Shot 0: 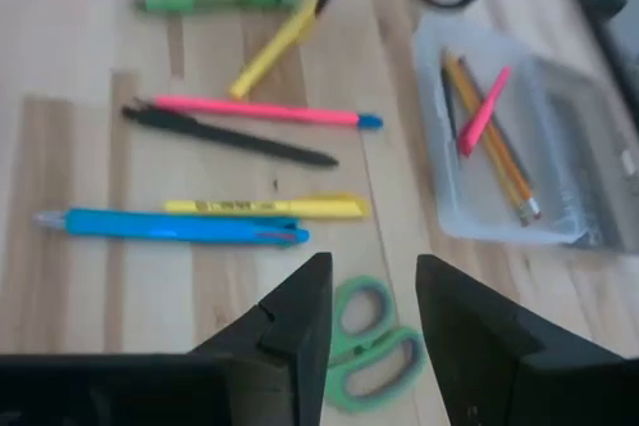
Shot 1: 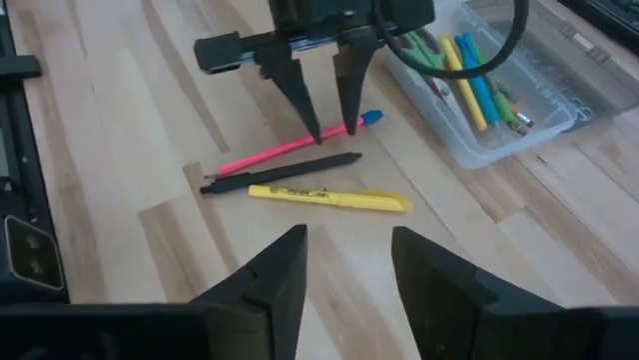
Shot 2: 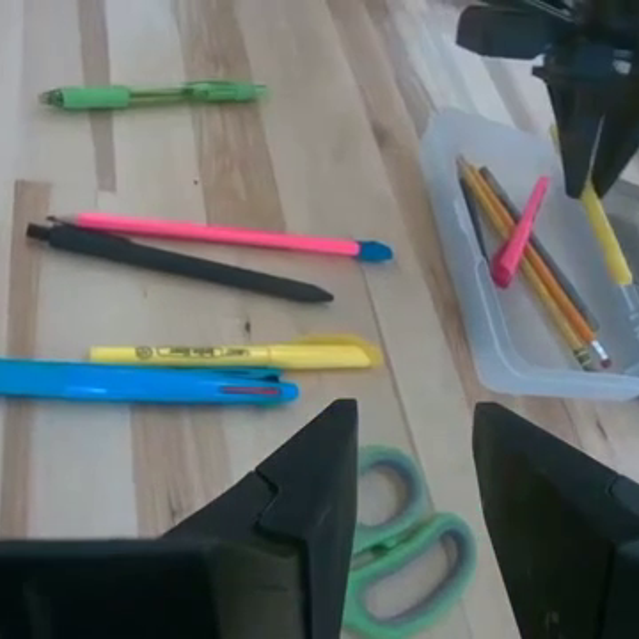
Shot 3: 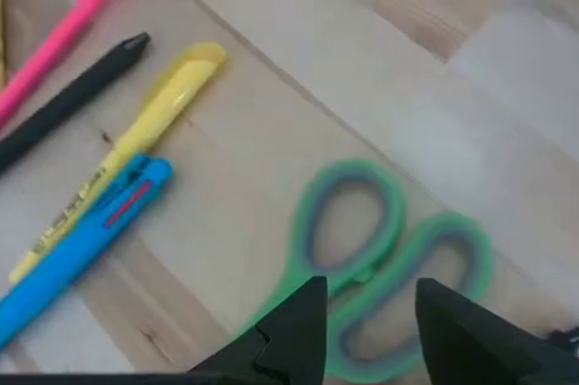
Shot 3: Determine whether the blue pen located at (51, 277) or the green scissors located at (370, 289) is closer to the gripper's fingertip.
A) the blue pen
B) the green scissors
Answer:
B
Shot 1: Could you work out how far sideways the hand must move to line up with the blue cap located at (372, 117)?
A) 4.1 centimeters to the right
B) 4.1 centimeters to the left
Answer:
A
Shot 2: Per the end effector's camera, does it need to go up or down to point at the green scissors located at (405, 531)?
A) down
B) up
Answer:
A
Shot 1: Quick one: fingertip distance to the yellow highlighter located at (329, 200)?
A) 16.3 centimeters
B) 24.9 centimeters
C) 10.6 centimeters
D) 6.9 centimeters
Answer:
A
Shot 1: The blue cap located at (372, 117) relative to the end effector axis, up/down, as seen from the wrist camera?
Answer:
0.2 centimeters up
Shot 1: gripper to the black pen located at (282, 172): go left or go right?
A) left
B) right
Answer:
A
